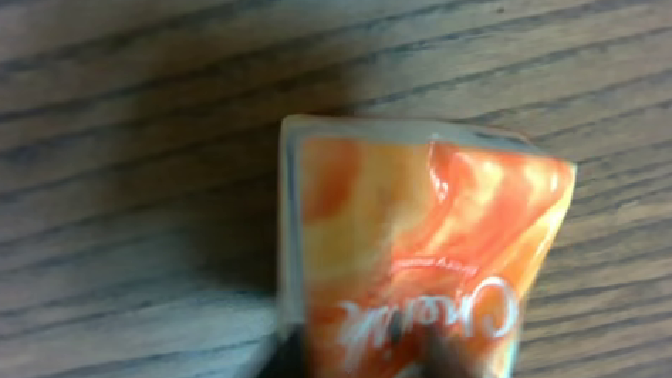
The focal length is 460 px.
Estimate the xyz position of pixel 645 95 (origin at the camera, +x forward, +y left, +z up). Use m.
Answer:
(0.107, -0.076, 0.023)

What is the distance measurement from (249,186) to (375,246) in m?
0.03

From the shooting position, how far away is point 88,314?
0.10 m

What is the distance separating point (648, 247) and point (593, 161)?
0.03m

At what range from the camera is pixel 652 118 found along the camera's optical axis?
10.9 centimetres

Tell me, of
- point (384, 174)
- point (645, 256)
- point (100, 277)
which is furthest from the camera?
point (645, 256)

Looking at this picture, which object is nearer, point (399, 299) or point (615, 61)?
point (399, 299)

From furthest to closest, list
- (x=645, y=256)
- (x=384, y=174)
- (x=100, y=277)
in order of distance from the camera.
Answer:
(x=645, y=256)
(x=100, y=277)
(x=384, y=174)

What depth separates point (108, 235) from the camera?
9.8 centimetres

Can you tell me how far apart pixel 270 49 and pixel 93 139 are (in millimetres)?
39

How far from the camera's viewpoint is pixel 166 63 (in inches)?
3.54

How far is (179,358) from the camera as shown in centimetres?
10.8

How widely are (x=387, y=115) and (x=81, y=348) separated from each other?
3.30 inches

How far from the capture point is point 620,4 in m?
0.10

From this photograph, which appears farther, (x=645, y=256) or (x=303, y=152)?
(x=645, y=256)

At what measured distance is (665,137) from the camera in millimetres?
111

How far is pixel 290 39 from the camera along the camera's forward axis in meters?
0.09

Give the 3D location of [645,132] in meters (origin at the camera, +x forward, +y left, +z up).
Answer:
(0.110, -0.078, 0.014)

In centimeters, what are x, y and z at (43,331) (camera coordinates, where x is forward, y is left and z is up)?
(10.1, 6.2, -3.0)

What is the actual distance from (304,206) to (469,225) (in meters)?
0.03

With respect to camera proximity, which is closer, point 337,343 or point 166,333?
point 337,343

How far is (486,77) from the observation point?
0.10 meters

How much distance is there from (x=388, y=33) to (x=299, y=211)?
0.04 m
